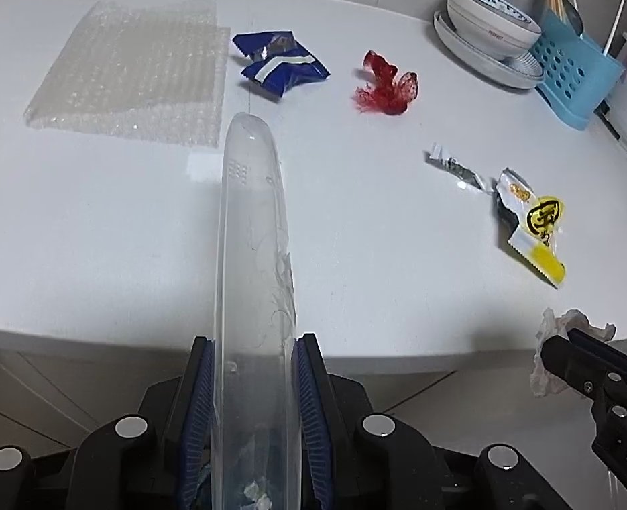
1. So how far away from us is the point at column 486, row 128 in this picture, in inches? Roughly is fine.
Estimated at 17in.
2. Give the depth of the point at column 221, row 104 relative to the camera. (Unit: inches) Roughly is fine.
Around 13in.
3. How far back from the lens is the point at column 68, row 156, in inches? Roughly is fine.
Maybe 10in.
4. Report the point-to-point distance between the point at column 345, row 161 and the point at column 432, row 2. (Unit: inches) Roughly is fine.
About 17in.
5. Measured from the camera, is the point at column 432, row 2 farther than the point at column 345, row 161? Reply YES or NO.
YES
6. Please tell me the depth of the point at column 23, row 93 as seen from the camera. (Unit: inches) Roughly is fine.
12in, roughly.
7. In three-dimensional space, how far apart are the point at column 23, row 93 and the point at column 130, row 453, in inches? Roughly is fine.
Roughly 15in in a straight line.
